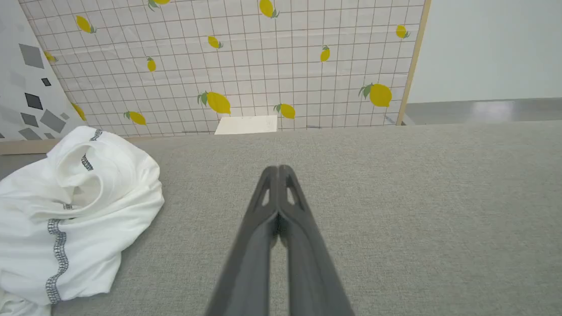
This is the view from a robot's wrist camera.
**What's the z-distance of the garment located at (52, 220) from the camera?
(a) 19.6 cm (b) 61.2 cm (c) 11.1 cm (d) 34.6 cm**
(a)

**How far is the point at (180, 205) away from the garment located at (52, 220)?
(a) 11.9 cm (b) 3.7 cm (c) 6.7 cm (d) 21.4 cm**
(a)

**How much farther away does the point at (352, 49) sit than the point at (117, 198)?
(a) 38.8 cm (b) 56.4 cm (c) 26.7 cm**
(b)

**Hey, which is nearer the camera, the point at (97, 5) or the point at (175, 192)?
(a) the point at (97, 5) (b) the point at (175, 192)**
(b)

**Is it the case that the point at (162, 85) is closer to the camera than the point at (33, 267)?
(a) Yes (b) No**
(b)

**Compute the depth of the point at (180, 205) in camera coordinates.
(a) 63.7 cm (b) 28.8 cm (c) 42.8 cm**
(b)

